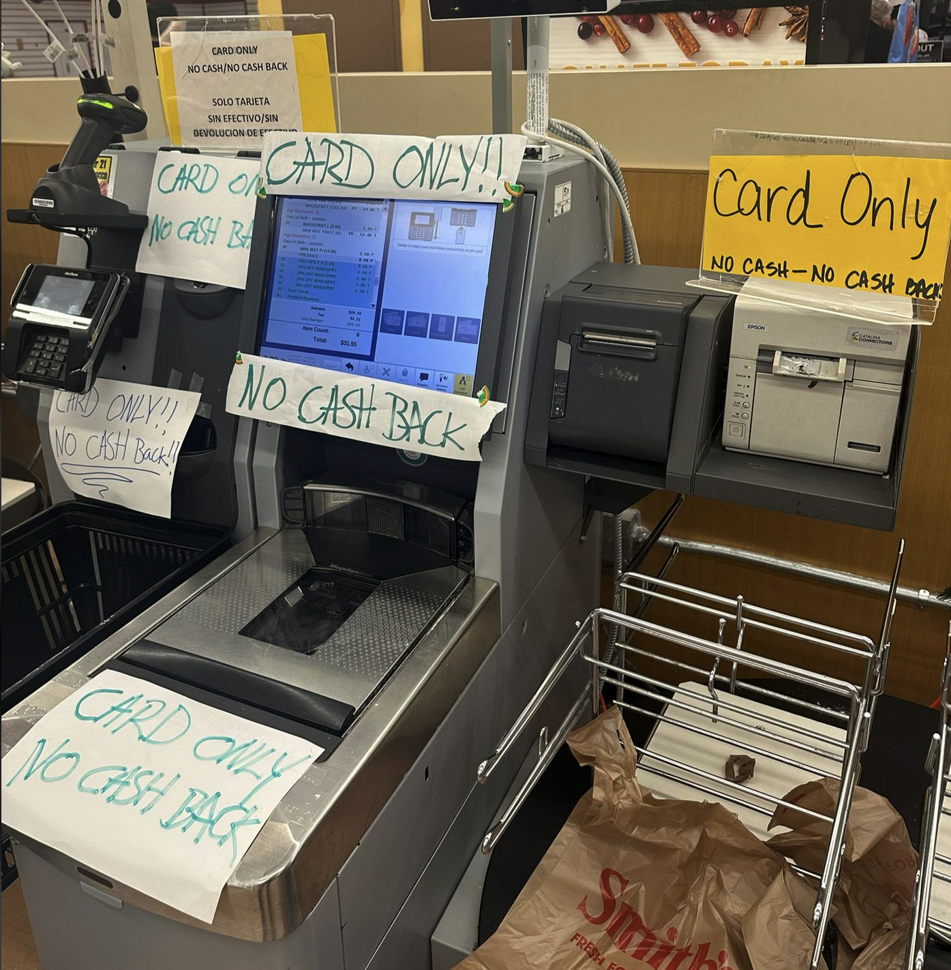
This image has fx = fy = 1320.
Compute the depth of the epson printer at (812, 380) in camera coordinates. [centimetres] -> 140.0 cm.
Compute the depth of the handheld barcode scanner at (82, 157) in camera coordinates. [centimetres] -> 164.1 cm.
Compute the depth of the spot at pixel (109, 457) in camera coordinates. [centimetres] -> 165.6 cm.
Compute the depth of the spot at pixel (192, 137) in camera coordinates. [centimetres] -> 169.3 cm.
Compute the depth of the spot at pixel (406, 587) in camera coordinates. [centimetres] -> 153.9 cm.
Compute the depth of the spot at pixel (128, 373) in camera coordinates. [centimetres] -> 168.7 cm.
